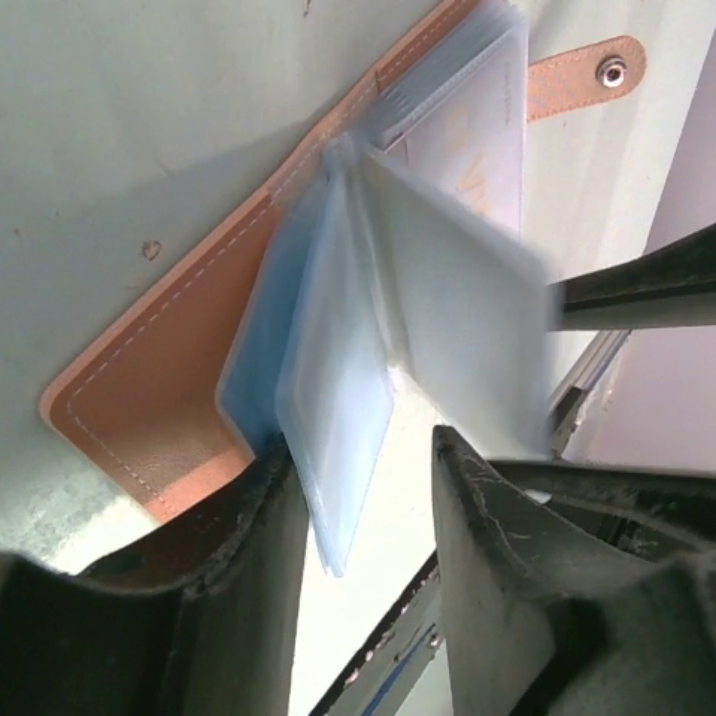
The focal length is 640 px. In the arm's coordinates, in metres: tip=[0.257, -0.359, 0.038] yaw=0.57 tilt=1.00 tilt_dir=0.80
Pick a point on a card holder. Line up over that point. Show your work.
Card holder: pixel (129, 406)
Going straight down, the gripper lands at: (344, 424)
Gap right in the picture ≈ -0.038 m
Gap up in the picture ≈ 0.026 m
Picture right, in the arm's axes = (cos(yaw), sin(yaw)) = (cos(0.57), sin(0.57)) = (0.842, 0.540)
Picture up, in the arm's axes = (-sin(yaw), cos(yaw)) = (-0.540, 0.842)
Move = gap right * picture right + gap up * picture up = -0.038 * (0.842, 0.540) + 0.026 * (-0.540, 0.842) = (-0.046, 0.001) m
New position = tip + move = (0.257, -0.359) + (-0.046, 0.001) = (0.211, -0.358) m
Distance to move = sqrt((-0.046)^2 + 0.001^2) = 0.046 m
Lined up before the move (within 0.02 m)? 0.046 >= 0.02, so no
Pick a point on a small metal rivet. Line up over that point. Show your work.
Small metal rivet: pixel (612, 70)
Going straight down, the gripper lands at: (344, 424)
Gap right in the picture ≈ 0.147 m
Gap up in the picture ≈ 0.048 m
Picture right, in the arm's axes = (cos(yaw), sin(yaw)) = (cos(0.57), sin(0.57)) = (0.842, 0.540)
Picture up, in the arm's axes = (-sin(yaw), cos(yaw)) = (-0.540, 0.842)
Move = gap right * picture right + gap up * picture up = 0.147 * (0.842, 0.540) + 0.048 * (-0.540, 0.842) = (0.098, 0.120) m
New position = tip + move = (0.257, -0.359) + (0.098, 0.120) = (0.355, -0.239) m
Distance to move = sqrt(0.098^2 + 0.120^2) = 0.155 m
Lined up before the move (within 0.02 m)? 0.155 >= 0.02, so no
